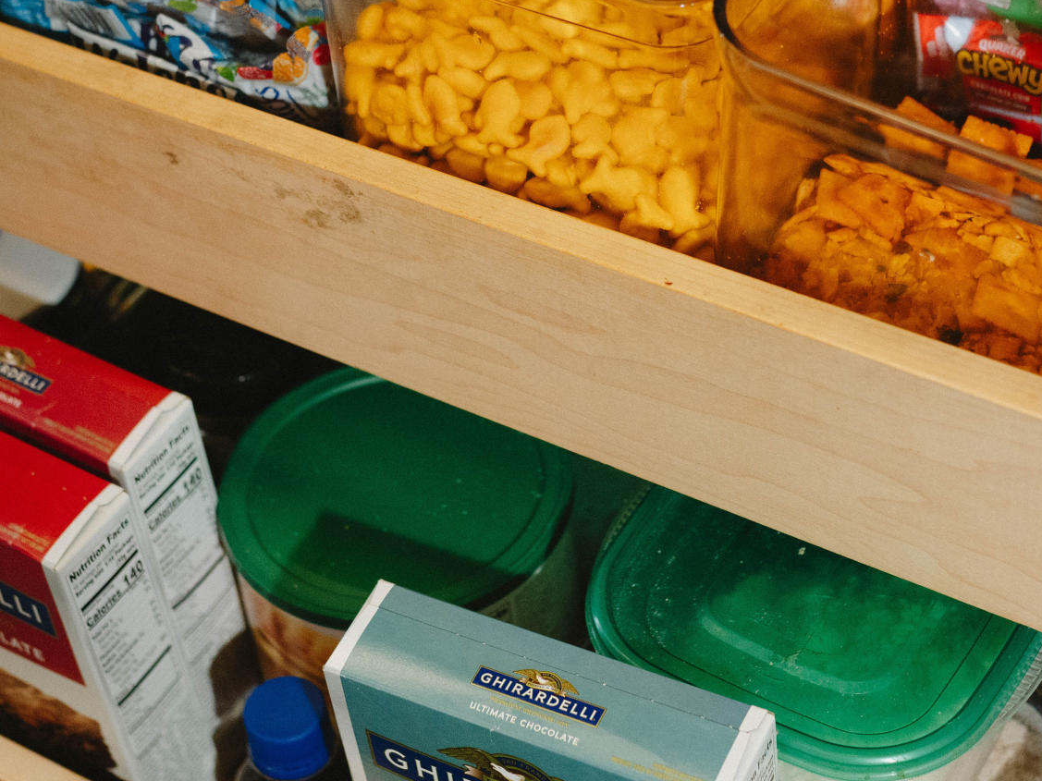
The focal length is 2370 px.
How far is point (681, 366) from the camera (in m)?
0.73
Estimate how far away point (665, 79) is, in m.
0.76
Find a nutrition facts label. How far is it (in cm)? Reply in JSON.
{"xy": [187, 542], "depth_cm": 92.3}
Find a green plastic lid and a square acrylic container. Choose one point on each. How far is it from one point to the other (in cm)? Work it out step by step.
Green plastic lid: pixel (808, 641), depth ≈ 83.8 cm
Square acrylic container: pixel (536, 11), depth ≈ 76.8 cm
Offset across the image ≈ 23.8 cm
Depth offset = 83.8 − 76.8 = 7.0 cm
Straight-line distance = √(offset across the image² + depth offset²) = √(23.8² + 7.0²) = 24.8 cm
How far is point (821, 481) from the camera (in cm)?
72.4
